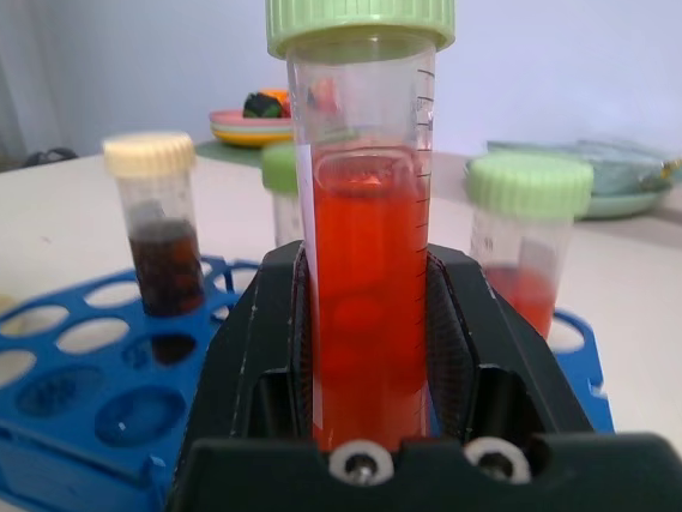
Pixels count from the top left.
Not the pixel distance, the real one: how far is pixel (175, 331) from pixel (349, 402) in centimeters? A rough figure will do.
12
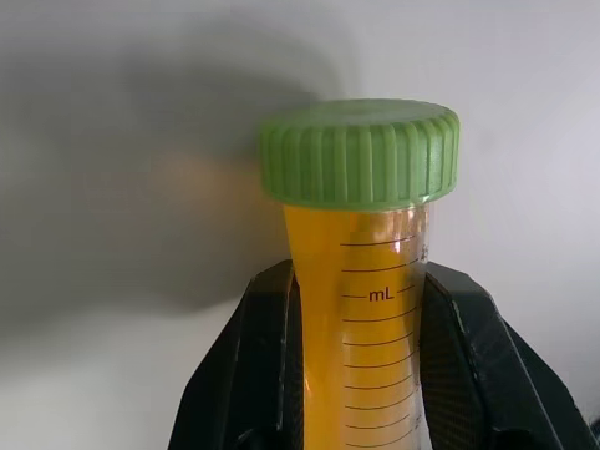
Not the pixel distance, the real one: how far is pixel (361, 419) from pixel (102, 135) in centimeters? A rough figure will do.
7
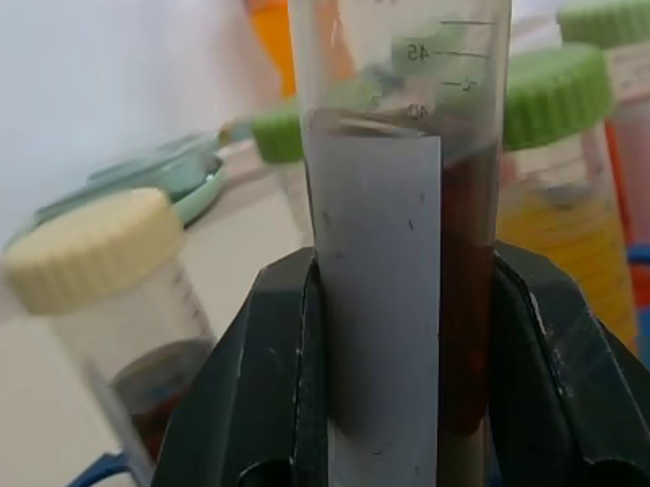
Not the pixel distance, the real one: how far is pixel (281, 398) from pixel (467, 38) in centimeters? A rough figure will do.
4
